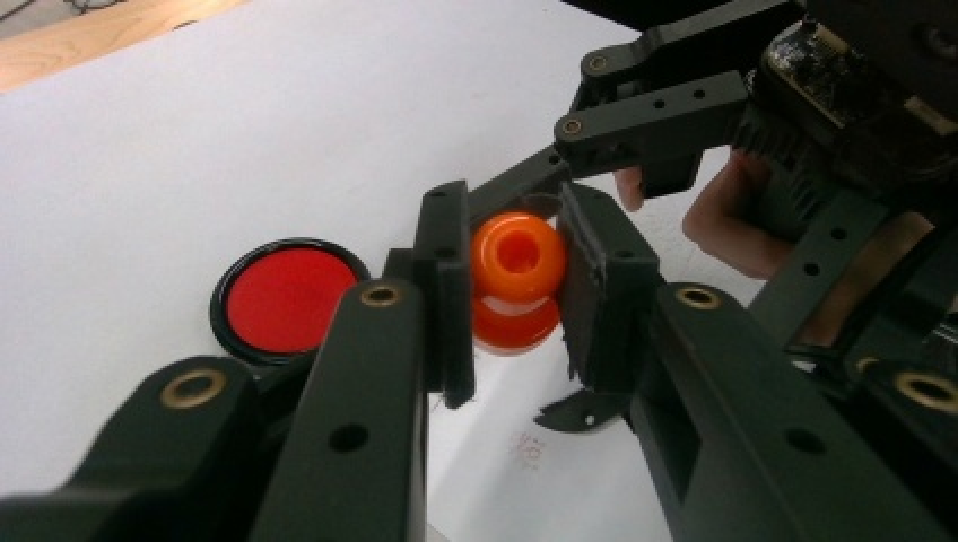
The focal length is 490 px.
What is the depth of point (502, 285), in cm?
10.3
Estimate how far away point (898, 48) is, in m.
0.105
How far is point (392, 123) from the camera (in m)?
0.319
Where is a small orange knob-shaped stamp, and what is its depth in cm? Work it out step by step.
Pixel: (516, 242)
Opposite edges: (519, 213), (519, 351)
Size in the image = 351 - 213 = 138 px
True size ≈ 3.1 cm
Depth = focal length · true size / size in the image = 490 · 3.1 / 138 = 11.0 cm
